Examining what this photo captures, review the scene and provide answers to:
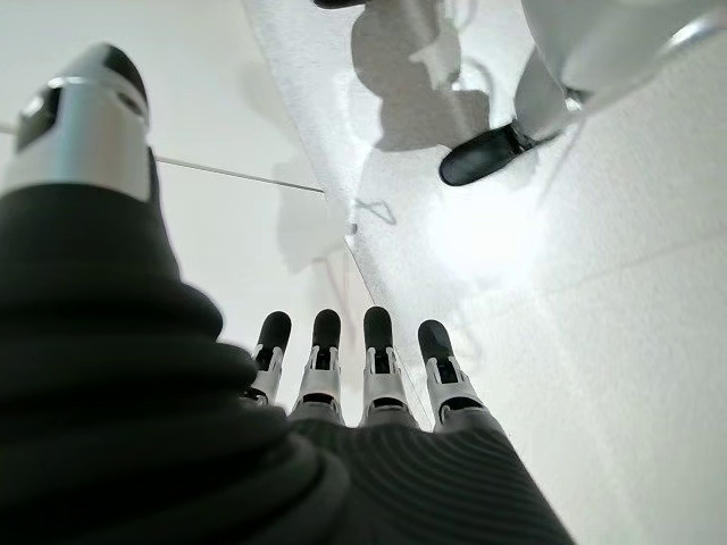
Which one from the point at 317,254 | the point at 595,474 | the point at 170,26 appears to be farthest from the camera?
the point at 595,474

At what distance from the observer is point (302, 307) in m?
0.31

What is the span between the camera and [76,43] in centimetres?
18.0

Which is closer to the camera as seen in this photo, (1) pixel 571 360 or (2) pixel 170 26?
(2) pixel 170 26

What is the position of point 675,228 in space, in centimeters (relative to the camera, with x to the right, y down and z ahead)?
(45.2, -3.4, 49.4)

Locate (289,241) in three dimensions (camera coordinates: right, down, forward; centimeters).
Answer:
(-4.8, -1.2, 33.6)

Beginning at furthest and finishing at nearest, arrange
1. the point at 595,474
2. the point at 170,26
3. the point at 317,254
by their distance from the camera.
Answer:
the point at 595,474
the point at 317,254
the point at 170,26

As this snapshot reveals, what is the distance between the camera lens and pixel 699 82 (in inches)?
19.20

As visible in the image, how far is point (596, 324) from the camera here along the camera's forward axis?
1.736 ft

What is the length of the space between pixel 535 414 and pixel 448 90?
513 mm

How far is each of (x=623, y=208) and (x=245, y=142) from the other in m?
0.51

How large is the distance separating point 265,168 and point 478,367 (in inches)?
18.01

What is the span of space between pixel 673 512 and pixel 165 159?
0.80 meters

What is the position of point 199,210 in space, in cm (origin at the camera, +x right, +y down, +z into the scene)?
(-8.5, -2.6, 21.8)

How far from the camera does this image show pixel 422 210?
0.57 meters

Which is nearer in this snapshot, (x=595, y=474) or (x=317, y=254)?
(x=317, y=254)

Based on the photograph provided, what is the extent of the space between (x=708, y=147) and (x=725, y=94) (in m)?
0.07

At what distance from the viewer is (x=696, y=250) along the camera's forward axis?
0.49m

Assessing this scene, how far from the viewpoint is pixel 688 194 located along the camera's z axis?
488 mm

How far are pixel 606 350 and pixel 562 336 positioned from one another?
0.06 metres

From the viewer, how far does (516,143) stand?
52.8 centimetres

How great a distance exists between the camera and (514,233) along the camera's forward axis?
1.782ft
